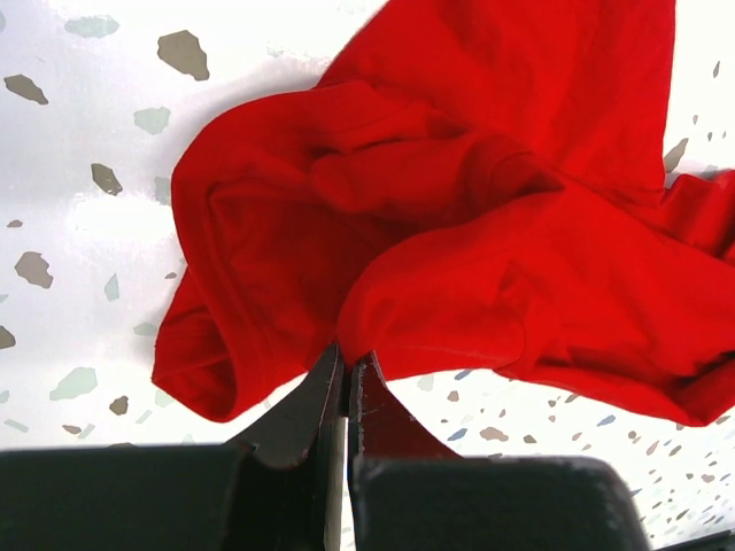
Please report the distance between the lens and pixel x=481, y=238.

0.195 m.

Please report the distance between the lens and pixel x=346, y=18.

0.179 m.

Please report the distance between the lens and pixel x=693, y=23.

0.230 m.

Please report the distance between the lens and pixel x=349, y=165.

0.193 m.

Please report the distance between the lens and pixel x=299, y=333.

0.224 m.

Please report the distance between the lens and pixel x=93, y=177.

0.177 m.

